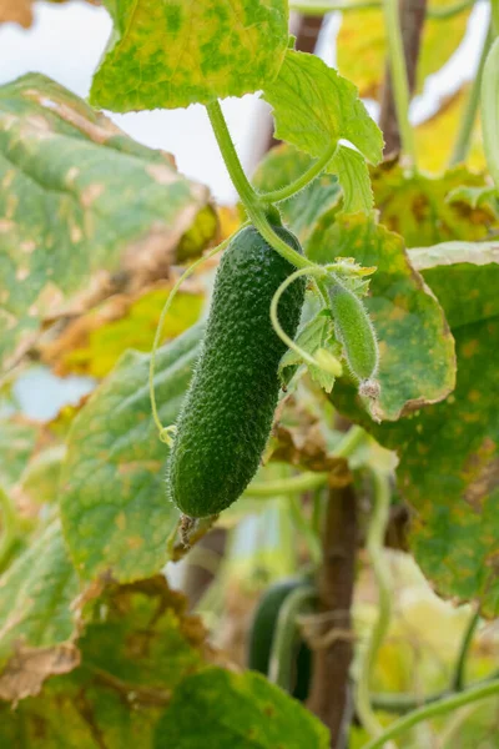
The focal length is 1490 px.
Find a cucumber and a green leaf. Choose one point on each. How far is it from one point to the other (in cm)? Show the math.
Cucumber: at (235, 378), depth ~ 51.1 cm
Green leaf: at (125, 466), depth ~ 65.6 cm
Offset across the image ~ 6.3 cm
Depth offset = 65.6 - 51.1 = 14.5 cm
Distance = sqrt(offset across the image**2 + depth offset**2) = sqrt(6.3**2 + 14.5**2) = 15.8 cm
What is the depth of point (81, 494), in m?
0.648
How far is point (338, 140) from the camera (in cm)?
54.9
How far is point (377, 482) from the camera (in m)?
0.795
